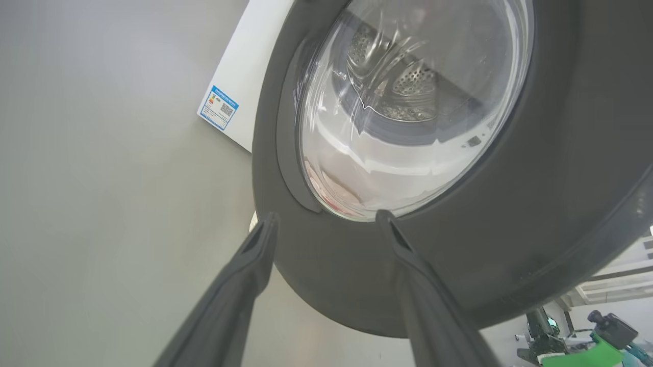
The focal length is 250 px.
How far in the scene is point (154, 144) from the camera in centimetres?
61.3

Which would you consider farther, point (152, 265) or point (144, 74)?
point (144, 74)

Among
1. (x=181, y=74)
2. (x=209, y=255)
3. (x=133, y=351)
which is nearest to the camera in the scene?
(x=133, y=351)

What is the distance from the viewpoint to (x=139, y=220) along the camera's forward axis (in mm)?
509

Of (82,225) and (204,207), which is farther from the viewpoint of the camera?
(204,207)

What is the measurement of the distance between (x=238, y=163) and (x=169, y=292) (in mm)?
370

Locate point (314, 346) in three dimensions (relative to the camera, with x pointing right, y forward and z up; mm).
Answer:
(-30, 609, -416)

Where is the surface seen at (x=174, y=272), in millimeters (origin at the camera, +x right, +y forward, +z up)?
(-313, 502, -192)

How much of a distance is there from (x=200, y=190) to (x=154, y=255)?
0.609ft

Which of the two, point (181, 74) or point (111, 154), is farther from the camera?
point (181, 74)

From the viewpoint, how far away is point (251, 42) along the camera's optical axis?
460mm

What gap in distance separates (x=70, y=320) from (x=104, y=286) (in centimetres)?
6.4

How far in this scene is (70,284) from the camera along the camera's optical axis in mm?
397

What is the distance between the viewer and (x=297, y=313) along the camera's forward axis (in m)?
0.62

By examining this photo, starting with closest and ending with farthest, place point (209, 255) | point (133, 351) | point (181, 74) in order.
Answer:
point (133, 351)
point (209, 255)
point (181, 74)

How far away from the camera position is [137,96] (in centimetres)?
64.6

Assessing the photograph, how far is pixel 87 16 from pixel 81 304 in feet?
2.57

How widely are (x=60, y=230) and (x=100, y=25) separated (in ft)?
2.05

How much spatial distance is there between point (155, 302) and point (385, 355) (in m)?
0.64

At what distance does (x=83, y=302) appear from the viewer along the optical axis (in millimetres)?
396

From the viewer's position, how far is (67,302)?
15.05 inches

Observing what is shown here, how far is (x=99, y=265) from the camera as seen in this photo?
43.4 centimetres

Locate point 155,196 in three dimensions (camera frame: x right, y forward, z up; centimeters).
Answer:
(-38.7, 55.5, -3.9)
